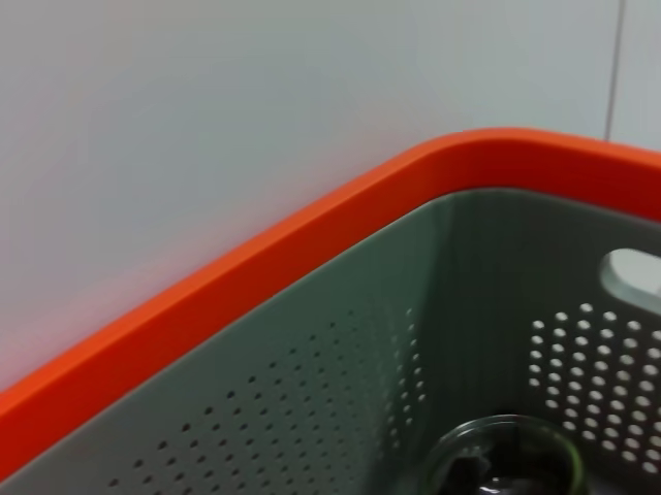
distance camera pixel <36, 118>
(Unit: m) 0.168 m.
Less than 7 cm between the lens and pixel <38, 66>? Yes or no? No.
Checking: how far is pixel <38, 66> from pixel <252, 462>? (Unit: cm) 17.6 cm.
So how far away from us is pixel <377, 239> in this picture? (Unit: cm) 25.6 cm.
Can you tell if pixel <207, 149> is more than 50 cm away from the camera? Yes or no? No.
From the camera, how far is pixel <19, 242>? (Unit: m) 0.177 m.
